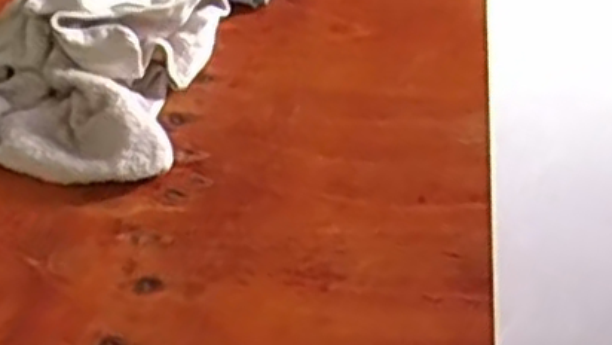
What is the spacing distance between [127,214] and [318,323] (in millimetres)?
126

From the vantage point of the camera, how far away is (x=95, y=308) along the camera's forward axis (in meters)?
0.49

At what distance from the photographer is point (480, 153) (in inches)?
21.70

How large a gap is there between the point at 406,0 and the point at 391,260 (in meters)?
0.23

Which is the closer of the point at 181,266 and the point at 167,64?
the point at 181,266

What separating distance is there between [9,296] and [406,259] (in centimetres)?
20.5

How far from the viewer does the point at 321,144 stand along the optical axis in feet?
1.84

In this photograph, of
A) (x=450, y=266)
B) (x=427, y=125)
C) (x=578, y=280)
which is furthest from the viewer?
(x=578, y=280)

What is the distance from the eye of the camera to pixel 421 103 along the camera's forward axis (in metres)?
0.58

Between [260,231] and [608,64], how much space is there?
716mm

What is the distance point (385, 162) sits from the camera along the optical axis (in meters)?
0.55

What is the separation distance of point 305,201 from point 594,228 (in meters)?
0.86

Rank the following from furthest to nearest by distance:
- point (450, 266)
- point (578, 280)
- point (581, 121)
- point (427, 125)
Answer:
point (578, 280)
point (581, 121)
point (427, 125)
point (450, 266)

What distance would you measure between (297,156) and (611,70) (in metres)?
0.68

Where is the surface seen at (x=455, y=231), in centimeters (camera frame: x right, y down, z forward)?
(8.4, 3.3, 51.6)

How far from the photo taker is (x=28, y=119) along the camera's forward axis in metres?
0.54

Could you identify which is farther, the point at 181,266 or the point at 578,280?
the point at 578,280

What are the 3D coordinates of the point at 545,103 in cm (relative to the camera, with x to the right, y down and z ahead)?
(30.4, -8.7, 115.2)

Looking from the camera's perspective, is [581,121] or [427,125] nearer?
[427,125]

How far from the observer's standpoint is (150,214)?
0.52 m

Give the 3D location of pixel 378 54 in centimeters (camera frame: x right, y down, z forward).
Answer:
(4.8, -7.9, 61.5)

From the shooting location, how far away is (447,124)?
1.852 ft

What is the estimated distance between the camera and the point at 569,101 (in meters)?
1.15
